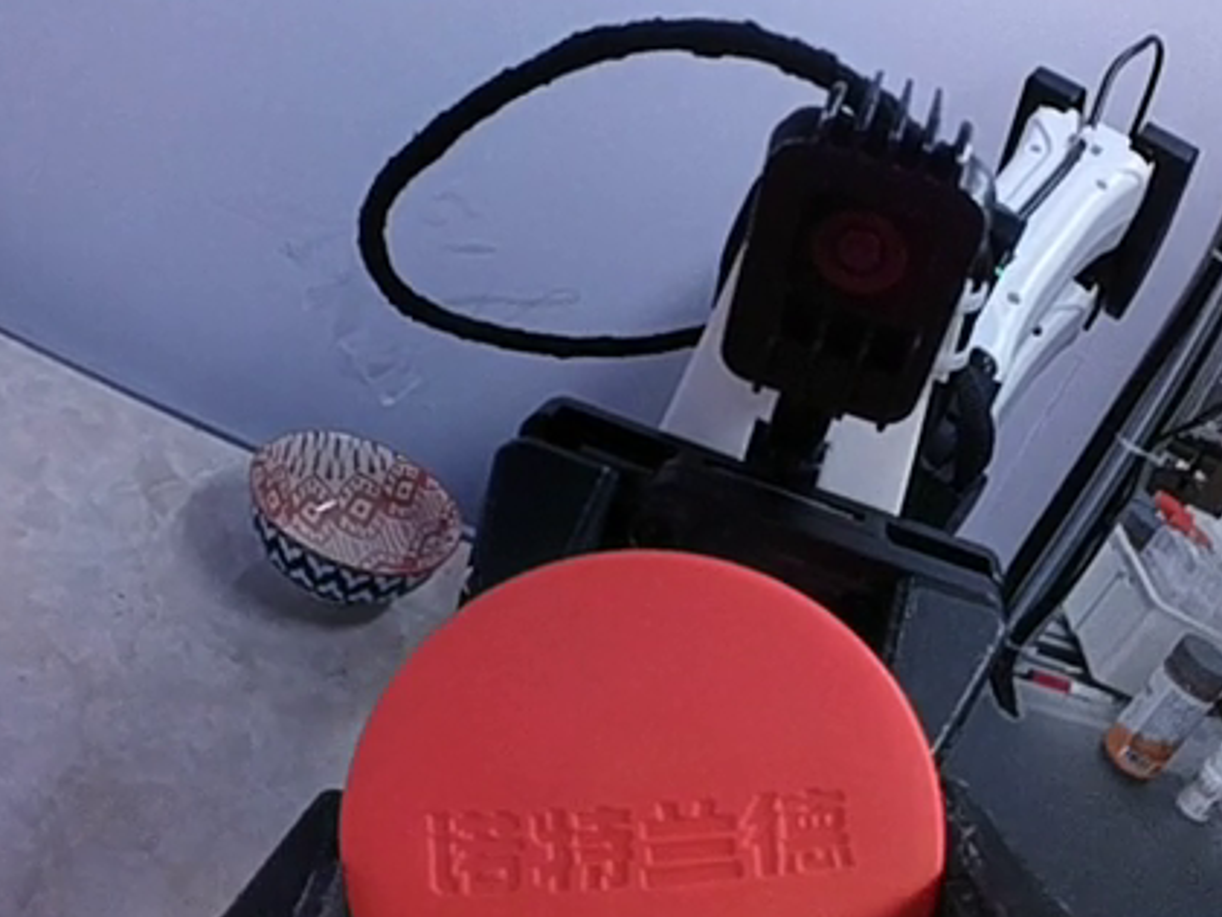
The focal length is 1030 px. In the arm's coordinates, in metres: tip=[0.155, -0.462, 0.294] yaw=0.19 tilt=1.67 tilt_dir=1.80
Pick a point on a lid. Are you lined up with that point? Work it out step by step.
Lid: at (642, 793)
Going straight down, the gripper lands at: (637, 836)
Gap right in the picture: about -0.008 m
Gap up in the picture: about -0.014 m (as if seen from straight overhead; perspective puts the point's pixel above the landing spot)
Picture right, in the arm's axes = (cos(yaw), sin(yaw)) = (cos(0.19), sin(0.19)) = (0.982, 0.189)
Picture up, in the arm's axes = (-sin(yaw), cos(yaw)) = (-0.189, 0.982)
Move = gap right * picture right + gap up * picture up = -0.008 * (0.982, 0.189) + (-0.014) * (-0.189, 0.982) = (-0.005, -0.015) m
Target = tip + move = (0.155, -0.462) + (-0.005, -0.015) = (0.150, -0.477) m
Length of the move = sqrt((-0.005)^2 + (-0.015)^2) = 0.016 m
Lined up (within 0.02 m)? 0.016 < 0.02, so yes
